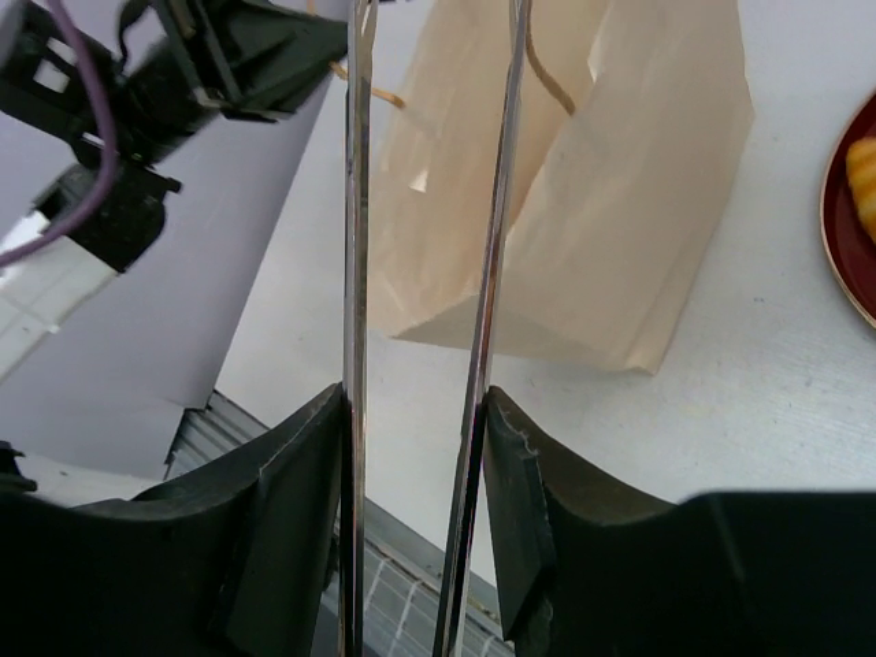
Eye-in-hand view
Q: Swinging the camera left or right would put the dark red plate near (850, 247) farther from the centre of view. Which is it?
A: Left
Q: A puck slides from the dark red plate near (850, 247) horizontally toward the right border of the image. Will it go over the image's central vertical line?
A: No
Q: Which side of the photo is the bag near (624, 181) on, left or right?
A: Right
